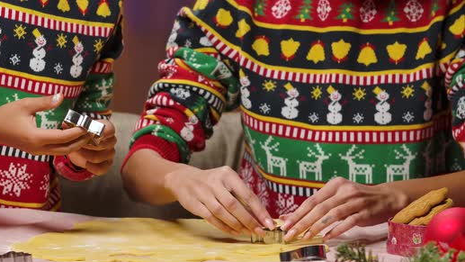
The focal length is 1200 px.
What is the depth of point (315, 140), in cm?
222.5
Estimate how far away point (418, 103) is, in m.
2.197
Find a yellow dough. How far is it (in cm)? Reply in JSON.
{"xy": [150, 245], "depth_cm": 178.8}
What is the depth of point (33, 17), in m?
2.105
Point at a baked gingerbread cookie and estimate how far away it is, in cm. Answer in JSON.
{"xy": [424, 208], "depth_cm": 170.4}
